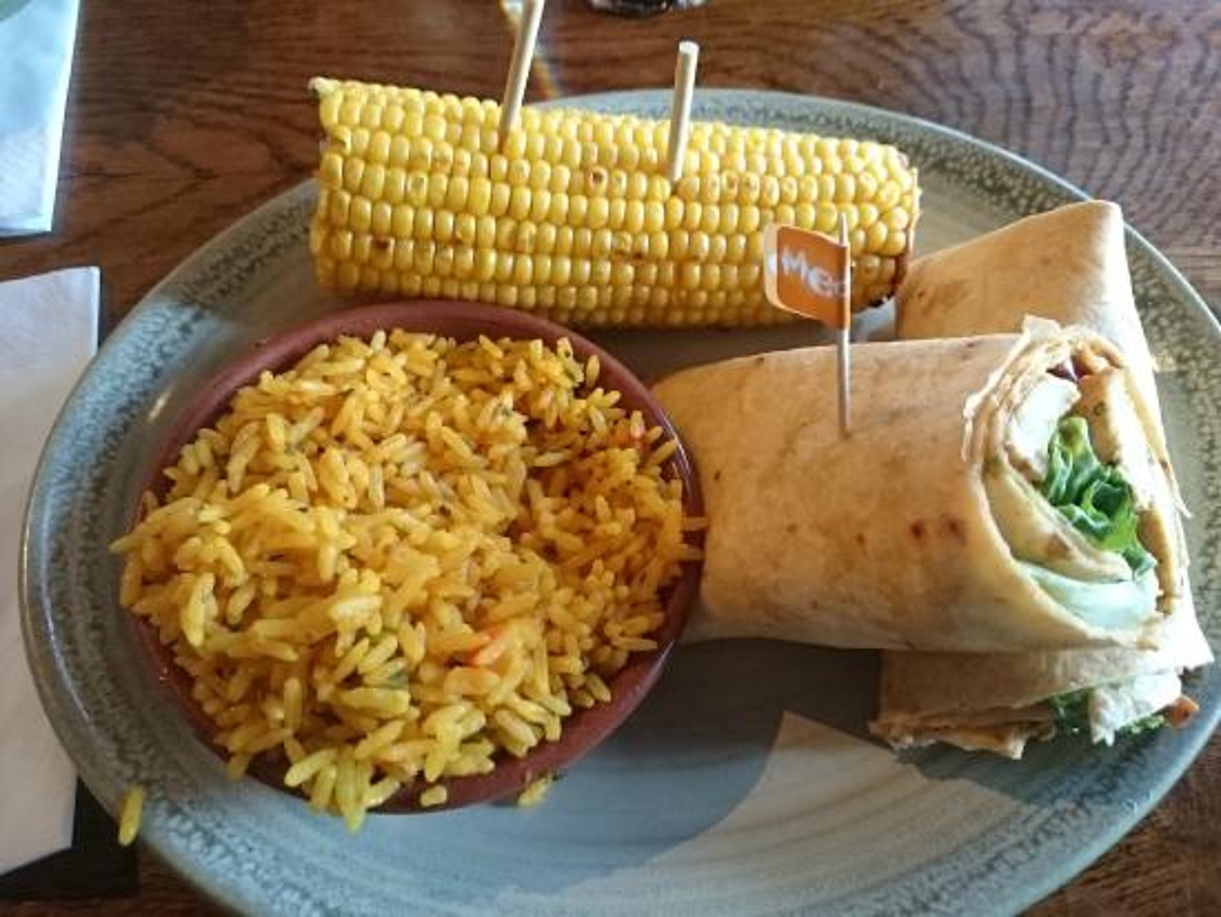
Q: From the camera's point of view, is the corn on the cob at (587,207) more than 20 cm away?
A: Yes
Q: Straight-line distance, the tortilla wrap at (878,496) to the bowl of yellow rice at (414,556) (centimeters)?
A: Estimated: 10.2 cm.
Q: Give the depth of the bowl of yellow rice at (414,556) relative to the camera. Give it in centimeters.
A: About 38.1 cm.
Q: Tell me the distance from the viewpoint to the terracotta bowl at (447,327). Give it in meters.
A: 0.433 m, roughly.
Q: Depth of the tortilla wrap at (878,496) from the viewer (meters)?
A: 0.381 m, roughly.
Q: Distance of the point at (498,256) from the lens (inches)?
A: About 17.2 in.
